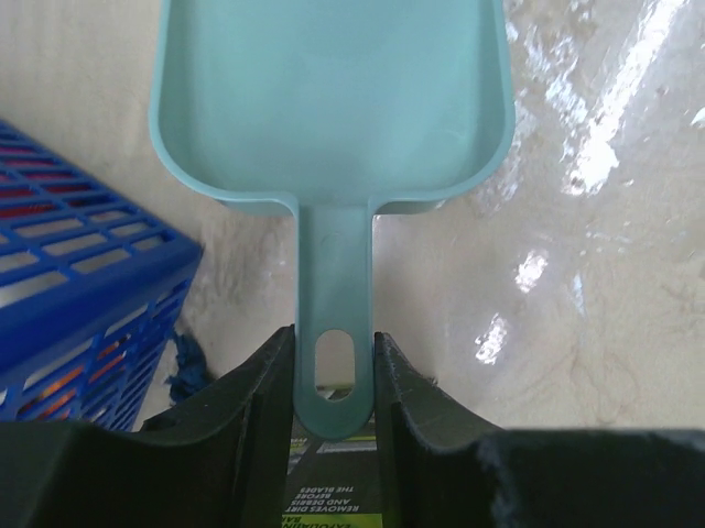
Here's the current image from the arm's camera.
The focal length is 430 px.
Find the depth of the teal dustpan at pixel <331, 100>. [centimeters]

18.3 centimeters.

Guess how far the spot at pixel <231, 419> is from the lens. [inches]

2.9 inches.

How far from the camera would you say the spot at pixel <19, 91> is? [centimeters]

27.6 centimeters.

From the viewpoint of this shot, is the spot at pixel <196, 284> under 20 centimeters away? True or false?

False.

